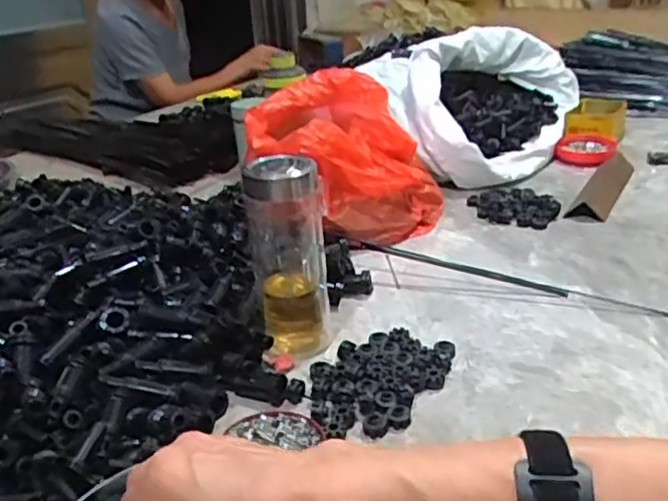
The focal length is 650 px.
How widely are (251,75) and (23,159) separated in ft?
1.942

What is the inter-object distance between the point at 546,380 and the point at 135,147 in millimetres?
807

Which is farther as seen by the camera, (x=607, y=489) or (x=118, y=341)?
(x=118, y=341)

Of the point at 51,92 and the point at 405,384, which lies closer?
the point at 405,384

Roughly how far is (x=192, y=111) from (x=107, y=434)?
101.8 cm

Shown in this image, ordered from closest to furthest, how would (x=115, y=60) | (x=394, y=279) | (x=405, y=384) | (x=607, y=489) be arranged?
(x=607, y=489) → (x=405, y=384) → (x=394, y=279) → (x=115, y=60)

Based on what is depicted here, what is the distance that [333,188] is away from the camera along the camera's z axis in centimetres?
77.7

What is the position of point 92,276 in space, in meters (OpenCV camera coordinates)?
(-0.245, 0.026, 0.664)

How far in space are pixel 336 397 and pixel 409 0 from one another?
2077mm

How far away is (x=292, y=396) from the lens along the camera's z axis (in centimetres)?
53.0

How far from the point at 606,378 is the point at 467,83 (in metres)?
0.629

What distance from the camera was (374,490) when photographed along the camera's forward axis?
32.6 cm

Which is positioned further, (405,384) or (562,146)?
(562,146)

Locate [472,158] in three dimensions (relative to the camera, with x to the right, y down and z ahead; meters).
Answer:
(0.191, -0.126, 0.896)

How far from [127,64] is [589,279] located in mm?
1307

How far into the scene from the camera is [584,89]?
1.211 meters

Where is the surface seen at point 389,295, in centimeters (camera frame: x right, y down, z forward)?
(5.9, 4.7, 68.9)

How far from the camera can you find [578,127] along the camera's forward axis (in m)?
1.013

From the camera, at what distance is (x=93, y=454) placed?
455 mm

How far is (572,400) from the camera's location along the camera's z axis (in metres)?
0.511

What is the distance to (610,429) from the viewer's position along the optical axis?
19.26 inches

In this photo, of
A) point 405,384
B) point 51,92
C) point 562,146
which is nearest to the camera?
point 405,384

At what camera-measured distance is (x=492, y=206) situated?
836 mm
